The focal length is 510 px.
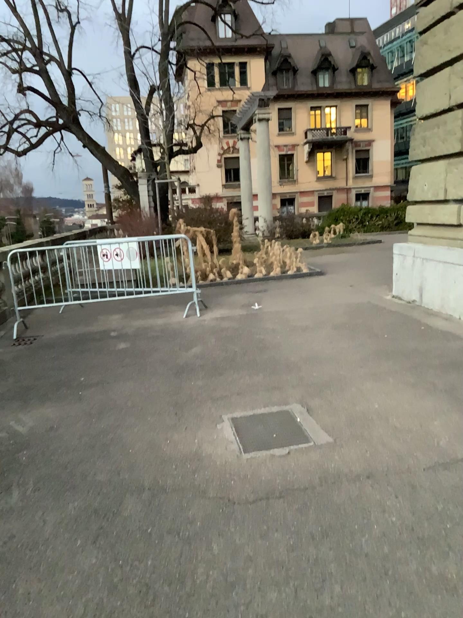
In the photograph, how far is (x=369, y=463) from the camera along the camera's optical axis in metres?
2.77

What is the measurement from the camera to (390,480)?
2.58m

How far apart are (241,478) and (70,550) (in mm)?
919

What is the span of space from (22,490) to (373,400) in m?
2.32

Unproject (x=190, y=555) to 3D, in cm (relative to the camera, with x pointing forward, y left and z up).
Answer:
(216, 17, -107)

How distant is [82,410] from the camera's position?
3.94 meters

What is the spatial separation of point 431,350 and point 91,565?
350 centimetres

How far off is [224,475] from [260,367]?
1880 mm

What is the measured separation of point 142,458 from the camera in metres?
3.08

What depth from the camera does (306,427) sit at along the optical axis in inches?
130

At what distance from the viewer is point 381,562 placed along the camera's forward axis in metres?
2.02

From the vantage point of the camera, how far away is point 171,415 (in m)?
3.70

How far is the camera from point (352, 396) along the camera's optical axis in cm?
374

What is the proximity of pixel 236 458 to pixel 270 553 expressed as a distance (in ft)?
2.81

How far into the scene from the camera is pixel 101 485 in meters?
2.82

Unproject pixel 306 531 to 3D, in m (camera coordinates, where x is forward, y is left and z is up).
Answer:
(2.25, -0.33, -1.01)

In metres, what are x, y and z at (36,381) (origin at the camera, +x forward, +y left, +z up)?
(4.77, 1.81, -0.74)
